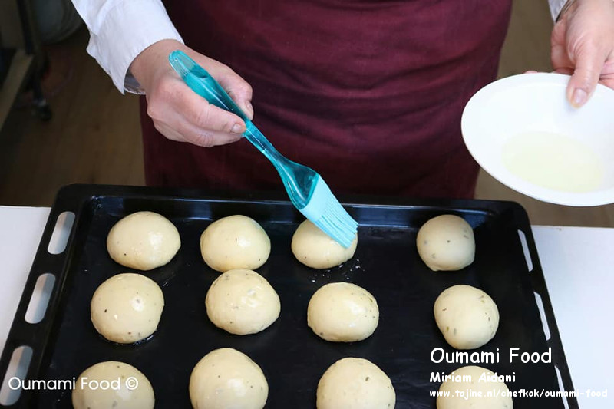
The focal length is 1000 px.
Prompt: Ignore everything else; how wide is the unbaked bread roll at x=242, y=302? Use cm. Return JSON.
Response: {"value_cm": 6.4}

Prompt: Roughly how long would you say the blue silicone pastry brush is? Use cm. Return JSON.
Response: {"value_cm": 21.7}

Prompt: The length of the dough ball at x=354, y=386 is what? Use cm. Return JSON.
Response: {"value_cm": 6.1}

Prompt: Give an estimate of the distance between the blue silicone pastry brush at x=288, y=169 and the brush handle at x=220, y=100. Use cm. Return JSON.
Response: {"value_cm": 8.8}

